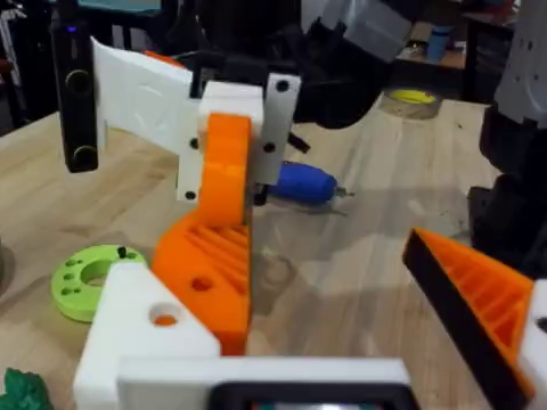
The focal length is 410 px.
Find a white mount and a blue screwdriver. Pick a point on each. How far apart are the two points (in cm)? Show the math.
White mount: pixel (146, 325), depth ≈ 12.7 cm
Blue screwdriver: pixel (305, 182), depth ≈ 50.0 cm
Gap across the image ≈ 14.6 cm
Depth gap = 50.0 - 12.7 = 37.3 cm
Straight-line distance = sqrt(gap across the image^2 + depth gap^2) = sqrt(14.6^2 + 37.3^2) = 40.1 cm
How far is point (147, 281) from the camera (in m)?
0.150
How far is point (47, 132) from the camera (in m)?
0.703
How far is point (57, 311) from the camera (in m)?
0.373
